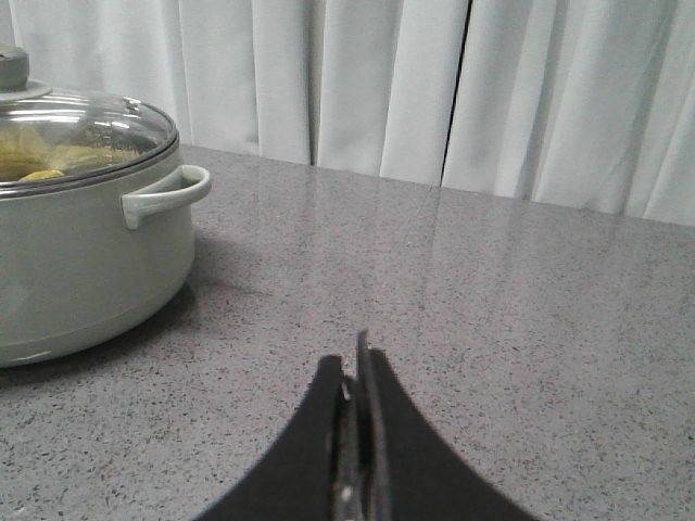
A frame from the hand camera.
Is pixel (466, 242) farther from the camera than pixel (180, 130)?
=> No
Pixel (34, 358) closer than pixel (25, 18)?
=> Yes
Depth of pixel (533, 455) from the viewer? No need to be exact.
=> Approx. 34cm
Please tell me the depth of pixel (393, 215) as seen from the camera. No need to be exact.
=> Approx. 66cm
